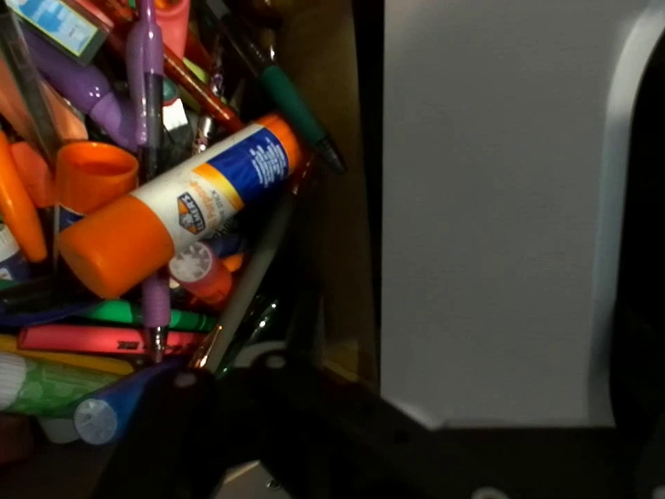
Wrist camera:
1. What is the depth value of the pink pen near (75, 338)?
approx. 199 millimeters
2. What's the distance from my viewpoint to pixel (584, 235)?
approx. 136 millimeters
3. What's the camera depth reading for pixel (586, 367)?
approx. 141 millimeters
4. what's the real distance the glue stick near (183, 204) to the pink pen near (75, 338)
approx. 68 millimeters
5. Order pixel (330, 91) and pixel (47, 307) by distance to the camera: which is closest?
pixel (47, 307)
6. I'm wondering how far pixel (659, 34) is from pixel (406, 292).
approx. 111 millimeters
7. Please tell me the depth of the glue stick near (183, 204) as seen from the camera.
approx. 183 millimeters
